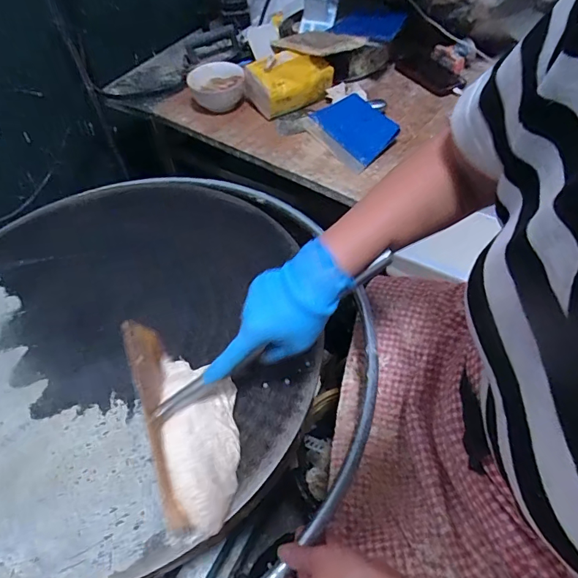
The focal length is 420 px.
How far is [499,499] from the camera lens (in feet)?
1.29

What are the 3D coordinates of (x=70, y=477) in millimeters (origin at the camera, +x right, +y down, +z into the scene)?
(-235, 202, 455)

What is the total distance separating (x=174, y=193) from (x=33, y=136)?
536 millimetres

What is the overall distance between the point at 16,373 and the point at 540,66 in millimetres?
623

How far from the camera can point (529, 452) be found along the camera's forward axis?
27.8 centimetres

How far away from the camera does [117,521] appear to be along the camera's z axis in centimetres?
42.6

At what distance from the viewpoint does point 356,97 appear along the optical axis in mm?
835

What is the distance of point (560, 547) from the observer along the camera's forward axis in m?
0.26

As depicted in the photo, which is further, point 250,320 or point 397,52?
point 397,52

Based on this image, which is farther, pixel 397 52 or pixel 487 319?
pixel 397 52

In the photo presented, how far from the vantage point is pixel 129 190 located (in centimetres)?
75.7

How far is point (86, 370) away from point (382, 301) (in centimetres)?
42.2

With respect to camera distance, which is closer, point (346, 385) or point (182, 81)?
point (346, 385)

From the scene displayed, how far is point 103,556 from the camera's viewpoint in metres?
0.41

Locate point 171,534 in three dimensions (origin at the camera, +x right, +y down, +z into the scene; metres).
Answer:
(-0.115, 0.239, 0.414)

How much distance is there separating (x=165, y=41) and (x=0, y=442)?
1064mm

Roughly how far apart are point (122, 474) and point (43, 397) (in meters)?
0.15

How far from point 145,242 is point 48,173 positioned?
0.58 metres

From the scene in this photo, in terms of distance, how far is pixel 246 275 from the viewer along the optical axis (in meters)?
0.64

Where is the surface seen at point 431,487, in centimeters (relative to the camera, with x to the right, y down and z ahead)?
(15.9, 22.2, 47.5)

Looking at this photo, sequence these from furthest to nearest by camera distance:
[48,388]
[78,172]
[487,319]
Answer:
[78,172], [48,388], [487,319]

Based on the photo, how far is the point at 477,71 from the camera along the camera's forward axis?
3.014ft

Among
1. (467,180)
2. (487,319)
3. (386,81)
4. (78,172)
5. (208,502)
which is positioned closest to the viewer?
(487,319)
